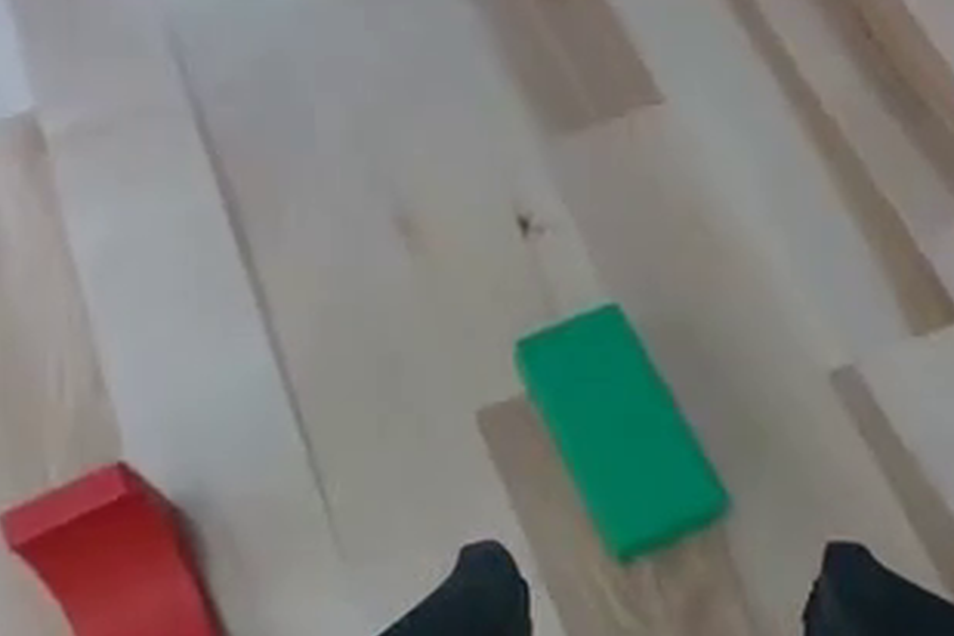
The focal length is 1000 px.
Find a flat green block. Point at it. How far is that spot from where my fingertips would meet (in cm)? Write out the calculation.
Where the fingertips would meet: pixel (664, 598), depth ≈ 11.0 cm
Flat green block: pixel (619, 430), depth ≈ 24.5 cm
Forward = object depth − fingertip depth = 24.5 − 11.0 = 13.5 cm
Right of the fingertips ≈ 0.1 cm
Down from the fingertips ≈ -1.7 cm
Total distance = √(forward² + right² + down²) = √(13.5² + 0.1² + (-1.7)²) = 13.6 cm
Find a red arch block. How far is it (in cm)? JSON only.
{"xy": [128, 609], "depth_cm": 22.8}
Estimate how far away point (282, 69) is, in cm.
30.5
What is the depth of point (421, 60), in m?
0.307
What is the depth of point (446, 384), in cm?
26.3
